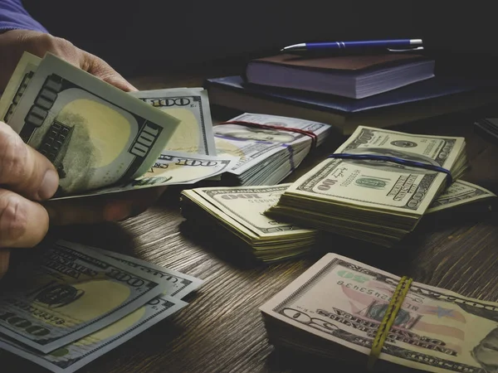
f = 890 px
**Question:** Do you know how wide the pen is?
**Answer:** approx. 0.8 cm

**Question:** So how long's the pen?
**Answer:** approx. 13.5 cm

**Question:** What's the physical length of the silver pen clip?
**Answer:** approx. 3.4 cm

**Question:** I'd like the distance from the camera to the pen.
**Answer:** approx. 84.5 cm

